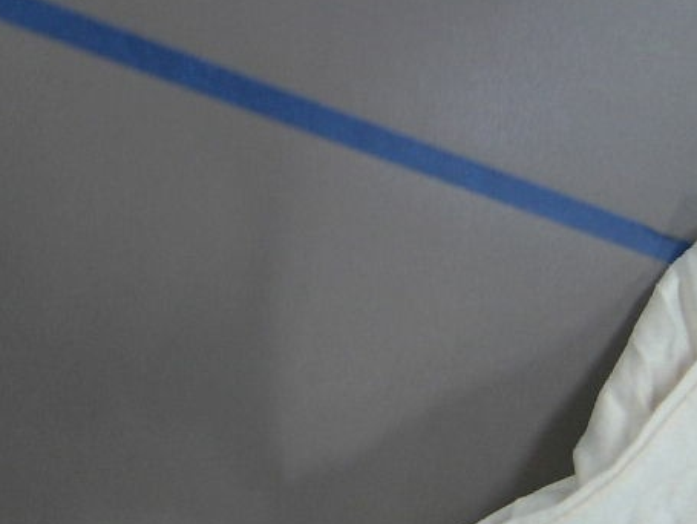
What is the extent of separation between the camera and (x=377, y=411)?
204mm

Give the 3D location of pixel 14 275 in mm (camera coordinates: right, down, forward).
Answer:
(-86, 3, 180)

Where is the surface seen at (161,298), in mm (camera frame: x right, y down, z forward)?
(-50, 10, 190)

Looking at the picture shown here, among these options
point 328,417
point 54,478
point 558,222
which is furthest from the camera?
point 558,222

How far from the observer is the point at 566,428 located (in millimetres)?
221

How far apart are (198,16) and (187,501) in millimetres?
136

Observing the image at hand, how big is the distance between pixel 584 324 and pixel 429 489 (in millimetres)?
72

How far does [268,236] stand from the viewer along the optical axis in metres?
0.20

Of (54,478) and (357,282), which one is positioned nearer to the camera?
(54,478)

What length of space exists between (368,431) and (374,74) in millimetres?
107

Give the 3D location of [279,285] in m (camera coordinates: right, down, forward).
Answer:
(-0.019, 0.007, 0.201)

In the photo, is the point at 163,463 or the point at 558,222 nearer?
the point at 163,463

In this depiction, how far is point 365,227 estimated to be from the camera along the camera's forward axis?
0.21m

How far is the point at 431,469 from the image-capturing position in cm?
20.6

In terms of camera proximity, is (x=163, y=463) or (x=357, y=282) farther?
(x=357, y=282)

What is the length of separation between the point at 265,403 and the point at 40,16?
12.3cm

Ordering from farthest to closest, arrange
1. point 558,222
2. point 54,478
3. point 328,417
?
1. point 558,222
2. point 328,417
3. point 54,478

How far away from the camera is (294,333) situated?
0.656 feet

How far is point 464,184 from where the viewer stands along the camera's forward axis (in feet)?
0.73

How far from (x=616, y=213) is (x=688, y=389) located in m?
0.06

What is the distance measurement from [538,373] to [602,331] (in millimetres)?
27

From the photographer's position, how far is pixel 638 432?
0.22 metres

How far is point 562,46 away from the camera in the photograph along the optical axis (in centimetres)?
24.1
